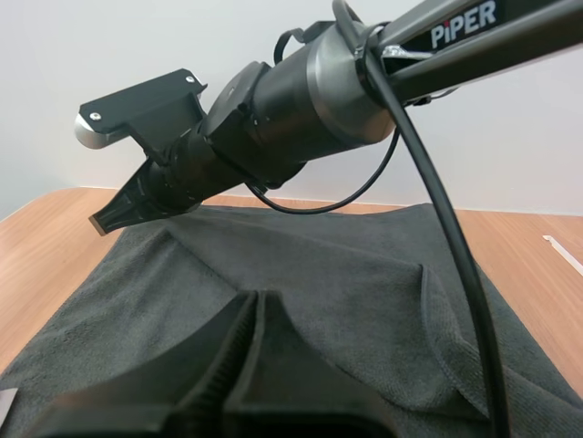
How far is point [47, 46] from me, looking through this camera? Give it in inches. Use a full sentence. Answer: In this image, the depth of point [47, 46] is roughly 15.9 inches.
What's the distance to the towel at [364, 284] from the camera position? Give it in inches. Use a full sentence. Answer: In camera coordinates, the towel at [364, 284] has a depth of 13.5 inches.
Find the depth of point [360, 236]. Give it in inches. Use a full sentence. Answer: Along the camera's viewing axis, point [360, 236] is 16.4 inches out.
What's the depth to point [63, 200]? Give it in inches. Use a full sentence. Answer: Seen from the camera, point [63, 200] lies at a depth of 18.2 inches.
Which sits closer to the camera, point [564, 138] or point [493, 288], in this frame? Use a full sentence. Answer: For point [564, 138] versus point [493, 288], closer to the camera is point [493, 288].
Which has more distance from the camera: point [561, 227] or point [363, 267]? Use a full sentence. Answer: Of point [363, 267] and point [561, 227], the more distant from the viewpoint is point [561, 227].
